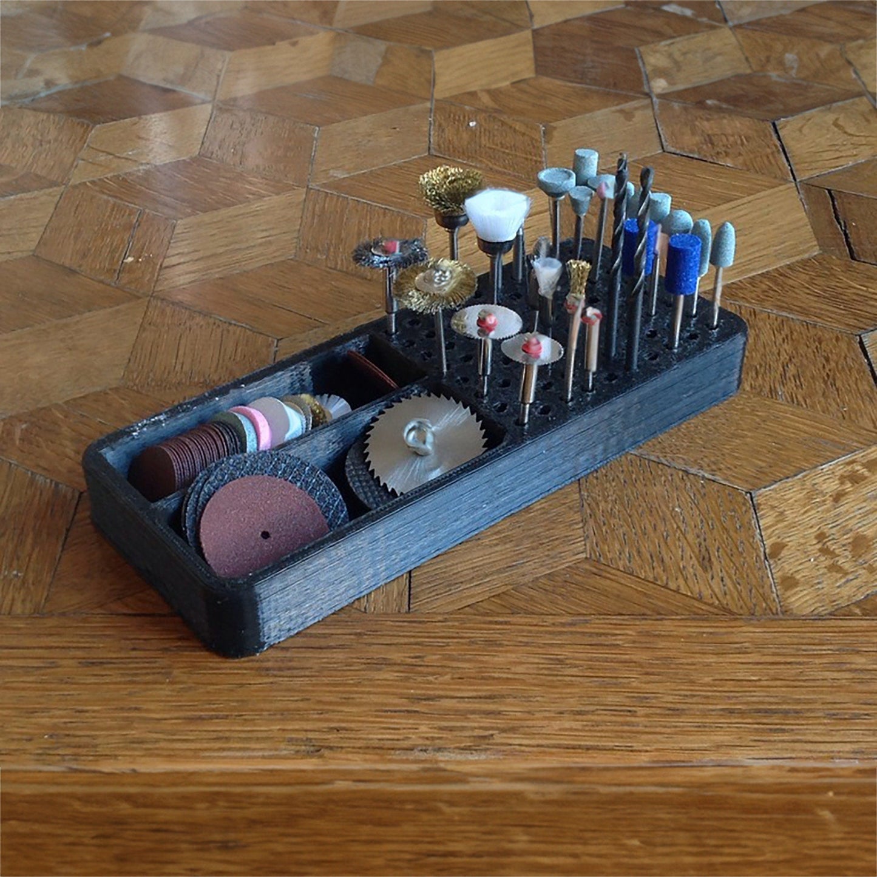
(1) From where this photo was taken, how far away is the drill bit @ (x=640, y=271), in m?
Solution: 0.494m.
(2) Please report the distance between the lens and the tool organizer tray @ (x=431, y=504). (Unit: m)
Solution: 0.463m.
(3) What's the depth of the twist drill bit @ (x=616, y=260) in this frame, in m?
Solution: 0.498m.
